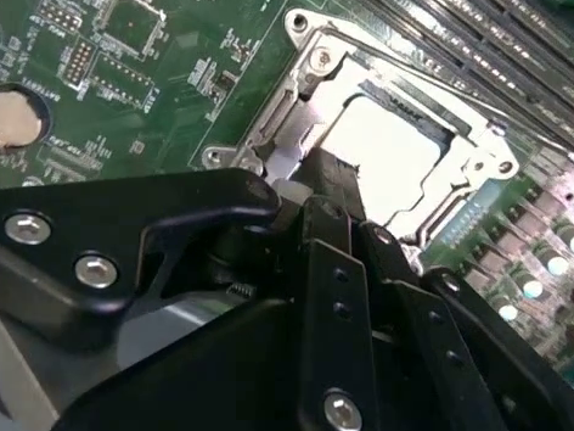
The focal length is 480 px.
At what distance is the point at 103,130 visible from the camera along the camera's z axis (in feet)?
0.571

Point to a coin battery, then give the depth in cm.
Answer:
(11, 118), 16.5 cm

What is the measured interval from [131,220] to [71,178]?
115 millimetres

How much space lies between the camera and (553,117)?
174mm

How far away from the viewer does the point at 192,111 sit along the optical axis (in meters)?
0.171

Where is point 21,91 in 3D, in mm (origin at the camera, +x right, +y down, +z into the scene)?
(-90, -42, 163)

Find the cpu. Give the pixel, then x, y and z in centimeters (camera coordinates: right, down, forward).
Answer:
(397, 139), at (3.9, -2.7, 16.9)

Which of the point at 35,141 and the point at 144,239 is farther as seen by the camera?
the point at 35,141

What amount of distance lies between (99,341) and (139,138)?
0.389ft

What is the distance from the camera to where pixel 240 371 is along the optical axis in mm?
71

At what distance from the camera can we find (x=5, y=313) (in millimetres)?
68

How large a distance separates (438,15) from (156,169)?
0.113 metres

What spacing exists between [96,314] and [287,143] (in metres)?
0.114

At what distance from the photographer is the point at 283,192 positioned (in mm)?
128

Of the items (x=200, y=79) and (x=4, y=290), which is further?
(x=200, y=79)

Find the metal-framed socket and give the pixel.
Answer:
(321, 60)

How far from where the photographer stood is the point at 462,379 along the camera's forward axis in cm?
8.0

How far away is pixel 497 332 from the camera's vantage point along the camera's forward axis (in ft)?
0.346

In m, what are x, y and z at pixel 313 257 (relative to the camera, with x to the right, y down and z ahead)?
(0.005, 0.008, 0.095)

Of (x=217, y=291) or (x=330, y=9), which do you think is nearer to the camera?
(x=217, y=291)
